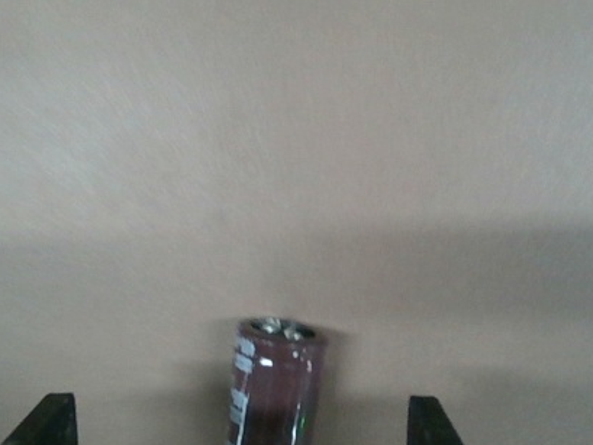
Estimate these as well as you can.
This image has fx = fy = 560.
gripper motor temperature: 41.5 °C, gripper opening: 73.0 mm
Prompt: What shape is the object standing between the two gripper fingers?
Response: A cylinder

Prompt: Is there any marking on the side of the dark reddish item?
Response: Yes, there is pale, blurry printing running along its left side.

Prompt: What's the range from the camera to the point at 22,347? [mm] Return JSON.
Response: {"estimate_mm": 204}

Prompt: Tell which is farther away: the capacitor at pixel 273,429 or the point at 187,429. Return JSON.
Response: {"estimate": "point at 187,429"}

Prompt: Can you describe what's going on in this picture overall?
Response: A small, dark brownish-red cylinder with metal terminals on its end sits near the bottom of the view, between two black gripper fingertips. Behind it is a plain beige surface with soft shadows across it. The image is a little blurry.

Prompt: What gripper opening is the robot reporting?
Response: 73.0 mm

